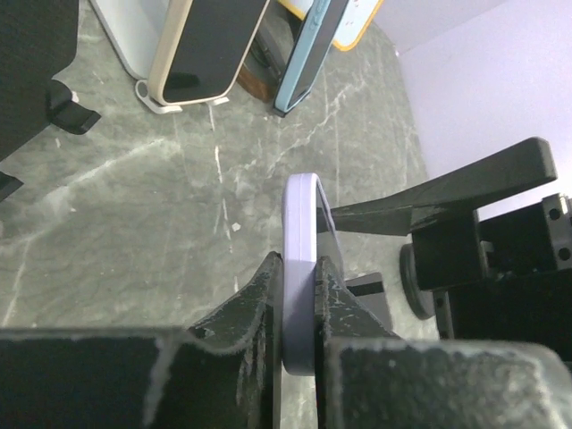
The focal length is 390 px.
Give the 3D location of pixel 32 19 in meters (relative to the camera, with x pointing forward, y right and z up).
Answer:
(0.143, -0.088, 0.068)

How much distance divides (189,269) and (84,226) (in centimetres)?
6.6

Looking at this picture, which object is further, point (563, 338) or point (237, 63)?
point (237, 63)

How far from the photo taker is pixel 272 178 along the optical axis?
0.344m

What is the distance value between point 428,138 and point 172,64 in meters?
0.740

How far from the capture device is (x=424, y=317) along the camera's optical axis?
530 mm

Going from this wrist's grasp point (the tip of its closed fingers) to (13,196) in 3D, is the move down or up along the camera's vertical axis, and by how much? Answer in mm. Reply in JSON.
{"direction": "up", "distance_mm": 27}

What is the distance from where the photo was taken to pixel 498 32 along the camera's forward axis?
0.771m

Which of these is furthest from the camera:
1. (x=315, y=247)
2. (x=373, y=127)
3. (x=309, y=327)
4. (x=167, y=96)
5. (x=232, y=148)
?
(x=373, y=127)

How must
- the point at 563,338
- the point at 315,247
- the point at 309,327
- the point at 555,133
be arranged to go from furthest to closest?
the point at 555,133, the point at 563,338, the point at 315,247, the point at 309,327

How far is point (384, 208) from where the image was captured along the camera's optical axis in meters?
0.199

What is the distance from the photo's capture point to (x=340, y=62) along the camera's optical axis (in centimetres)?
55.7

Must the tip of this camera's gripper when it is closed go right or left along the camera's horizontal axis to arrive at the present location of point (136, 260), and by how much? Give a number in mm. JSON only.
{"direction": "left", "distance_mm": 90}

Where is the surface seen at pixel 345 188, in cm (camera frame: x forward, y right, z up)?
(45.5, 7.1, 3.1)

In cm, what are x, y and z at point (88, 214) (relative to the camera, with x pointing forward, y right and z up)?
(20.8, -10.1, 0.0)

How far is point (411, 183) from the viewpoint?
2.218ft

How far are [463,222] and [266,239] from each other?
156 mm

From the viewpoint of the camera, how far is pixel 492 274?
0.660ft

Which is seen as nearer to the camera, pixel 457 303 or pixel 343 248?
pixel 457 303

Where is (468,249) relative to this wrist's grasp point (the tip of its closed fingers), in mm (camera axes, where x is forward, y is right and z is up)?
(58, 95, -1)

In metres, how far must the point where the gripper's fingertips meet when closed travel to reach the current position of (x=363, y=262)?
0.304

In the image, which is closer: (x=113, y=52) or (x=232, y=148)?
(x=113, y=52)

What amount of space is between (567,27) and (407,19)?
30.5 cm

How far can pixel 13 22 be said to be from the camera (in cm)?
13.6

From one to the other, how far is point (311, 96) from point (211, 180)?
0.216 m

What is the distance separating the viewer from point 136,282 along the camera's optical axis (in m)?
0.217

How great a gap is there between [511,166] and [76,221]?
217mm
